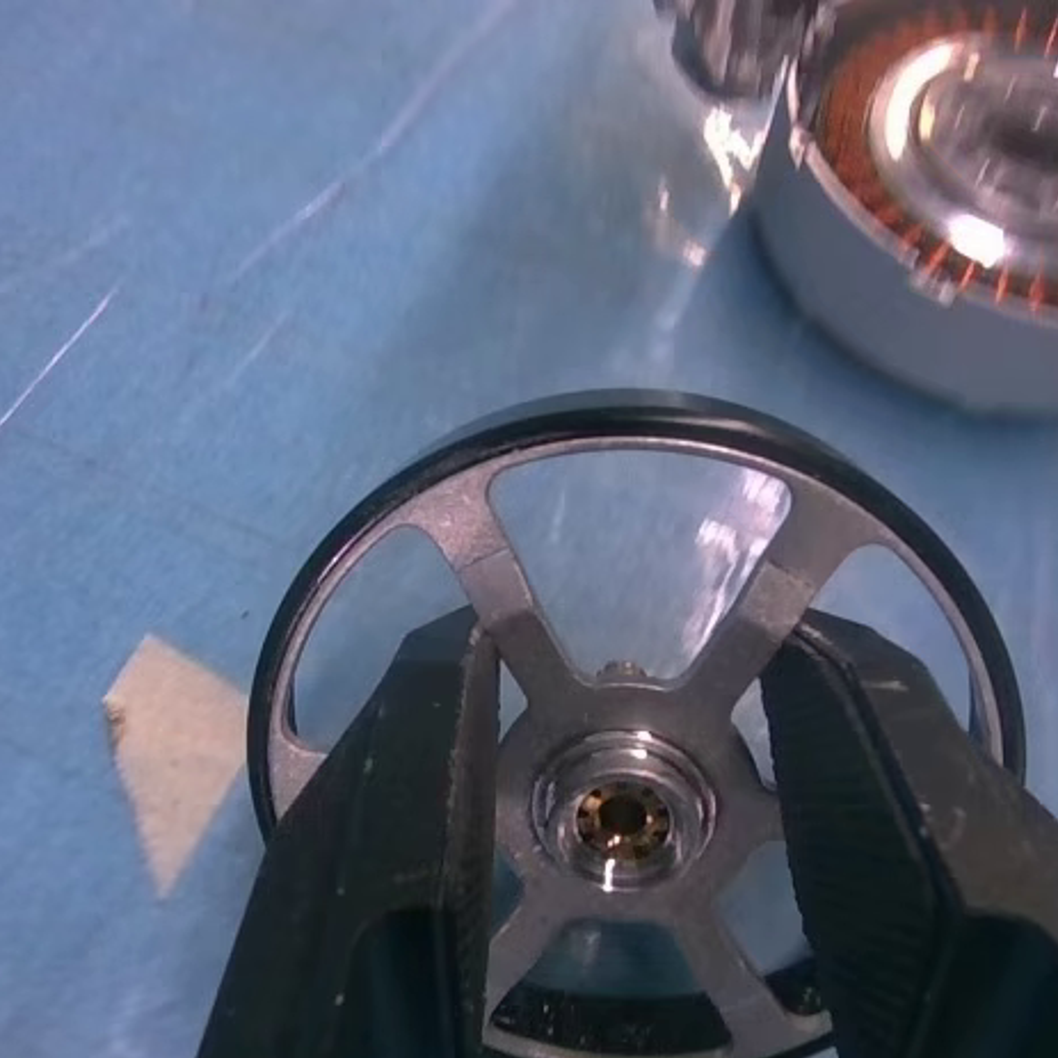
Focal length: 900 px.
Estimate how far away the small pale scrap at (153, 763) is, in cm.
13.3
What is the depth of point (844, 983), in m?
0.07
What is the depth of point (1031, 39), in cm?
16.7
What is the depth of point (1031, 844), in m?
0.06
